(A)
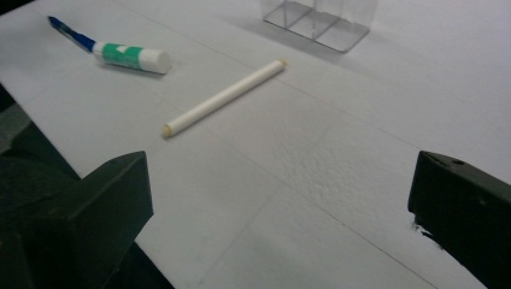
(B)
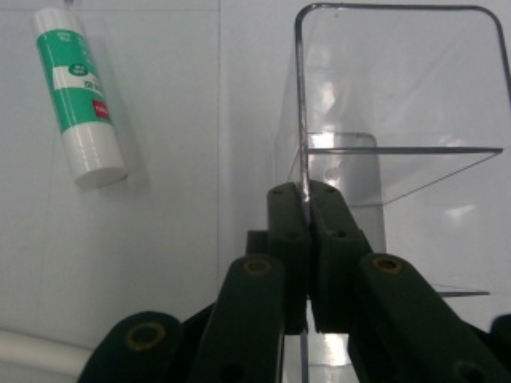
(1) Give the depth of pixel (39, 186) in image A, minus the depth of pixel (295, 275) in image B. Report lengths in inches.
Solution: 6.2 inches
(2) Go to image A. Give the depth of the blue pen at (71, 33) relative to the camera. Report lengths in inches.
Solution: roughly 14.5 inches
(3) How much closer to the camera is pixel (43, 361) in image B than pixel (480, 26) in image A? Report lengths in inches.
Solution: 5.0 inches
